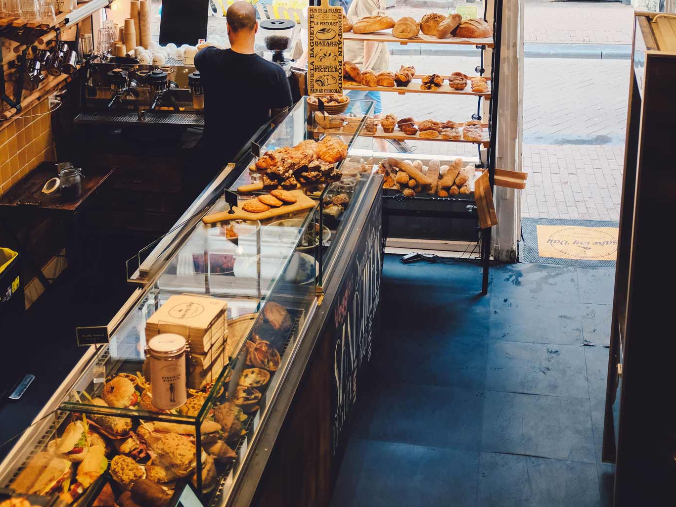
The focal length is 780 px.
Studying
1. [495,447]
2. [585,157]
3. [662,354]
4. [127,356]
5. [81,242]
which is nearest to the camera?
[127,356]

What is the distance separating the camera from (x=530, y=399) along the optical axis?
13.8 ft

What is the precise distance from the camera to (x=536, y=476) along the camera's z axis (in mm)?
3616

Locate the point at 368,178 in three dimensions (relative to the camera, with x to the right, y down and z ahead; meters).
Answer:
(0.17, -0.40, 4.19)

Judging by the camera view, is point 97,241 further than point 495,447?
Yes

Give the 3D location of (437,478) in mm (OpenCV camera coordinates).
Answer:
(463, 1041, 3599)

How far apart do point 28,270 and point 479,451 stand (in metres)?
3.29

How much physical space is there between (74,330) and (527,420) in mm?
2816

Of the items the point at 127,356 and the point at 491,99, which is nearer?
the point at 127,356

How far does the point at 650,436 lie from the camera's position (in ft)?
8.69

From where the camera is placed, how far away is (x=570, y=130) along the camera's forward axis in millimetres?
8695

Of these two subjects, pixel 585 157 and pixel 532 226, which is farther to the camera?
pixel 585 157

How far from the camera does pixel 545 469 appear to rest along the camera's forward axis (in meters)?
3.67

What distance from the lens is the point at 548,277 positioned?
18.2 ft

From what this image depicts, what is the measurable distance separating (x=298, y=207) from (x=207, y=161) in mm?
2087

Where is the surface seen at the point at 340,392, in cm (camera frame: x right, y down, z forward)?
(1, 61, 343)

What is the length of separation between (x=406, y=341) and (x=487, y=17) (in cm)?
236

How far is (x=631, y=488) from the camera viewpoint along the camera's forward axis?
2.75 meters

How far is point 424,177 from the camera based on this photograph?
529 centimetres

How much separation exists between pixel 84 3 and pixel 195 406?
161 inches

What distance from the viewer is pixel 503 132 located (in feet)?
18.1

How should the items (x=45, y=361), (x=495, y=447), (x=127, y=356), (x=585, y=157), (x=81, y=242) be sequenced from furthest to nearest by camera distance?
(x=585, y=157) > (x=81, y=242) > (x=45, y=361) > (x=495, y=447) > (x=127, y=356)

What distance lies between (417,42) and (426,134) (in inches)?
24.0
